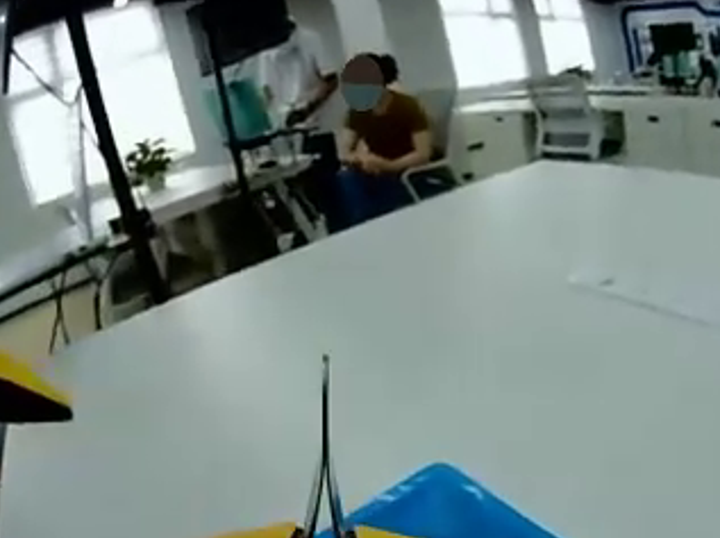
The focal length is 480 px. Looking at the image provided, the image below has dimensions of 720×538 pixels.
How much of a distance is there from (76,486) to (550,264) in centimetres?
53.2

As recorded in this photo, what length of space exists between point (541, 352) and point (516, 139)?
299.8cm

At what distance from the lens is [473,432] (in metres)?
0.302

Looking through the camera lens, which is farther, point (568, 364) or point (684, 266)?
point (684, 266)

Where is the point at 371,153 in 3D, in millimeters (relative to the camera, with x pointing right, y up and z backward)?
(57, 538, -2188)

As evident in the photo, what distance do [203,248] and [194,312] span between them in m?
2.396

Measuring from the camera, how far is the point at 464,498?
0.194m

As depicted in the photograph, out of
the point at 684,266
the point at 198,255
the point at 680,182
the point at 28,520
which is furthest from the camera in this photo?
the point at 198,255

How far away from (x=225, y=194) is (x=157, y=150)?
3.876ft

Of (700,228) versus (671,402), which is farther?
(700,228)

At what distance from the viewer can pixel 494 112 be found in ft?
10.318

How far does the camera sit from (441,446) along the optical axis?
0.971 ft

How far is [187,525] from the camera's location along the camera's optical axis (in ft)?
0.851

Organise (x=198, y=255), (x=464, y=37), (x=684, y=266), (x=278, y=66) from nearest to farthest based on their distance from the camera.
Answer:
(x=684, y=266) < (x=278, y=66) < (x=198, y=255) < (x=464, y=37)

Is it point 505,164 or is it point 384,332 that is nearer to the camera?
point 384,332

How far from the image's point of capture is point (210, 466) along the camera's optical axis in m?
0.314

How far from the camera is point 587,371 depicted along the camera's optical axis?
33.3cm

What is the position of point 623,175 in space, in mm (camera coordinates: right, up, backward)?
(527, 189, -843)

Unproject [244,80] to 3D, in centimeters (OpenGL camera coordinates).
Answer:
(-44.6, 75.3, -176.2)

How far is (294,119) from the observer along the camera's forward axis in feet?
8.030

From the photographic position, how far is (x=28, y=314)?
3.468 meters

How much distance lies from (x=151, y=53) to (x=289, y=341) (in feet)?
14.161

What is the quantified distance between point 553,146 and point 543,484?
9.587 feet
